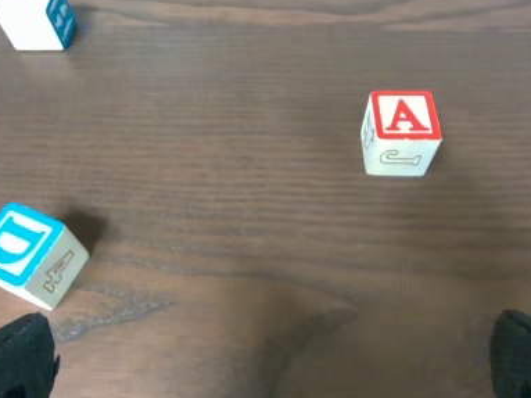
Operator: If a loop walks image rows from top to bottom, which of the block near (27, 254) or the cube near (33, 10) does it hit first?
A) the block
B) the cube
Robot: B
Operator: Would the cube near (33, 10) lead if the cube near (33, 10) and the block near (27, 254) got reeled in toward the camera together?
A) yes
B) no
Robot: B
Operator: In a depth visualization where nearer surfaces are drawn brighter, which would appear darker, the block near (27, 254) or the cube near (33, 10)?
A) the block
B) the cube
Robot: B
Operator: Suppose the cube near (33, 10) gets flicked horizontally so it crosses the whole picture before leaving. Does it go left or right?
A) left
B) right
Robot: B
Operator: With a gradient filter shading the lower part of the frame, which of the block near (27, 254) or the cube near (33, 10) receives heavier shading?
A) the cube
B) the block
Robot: B
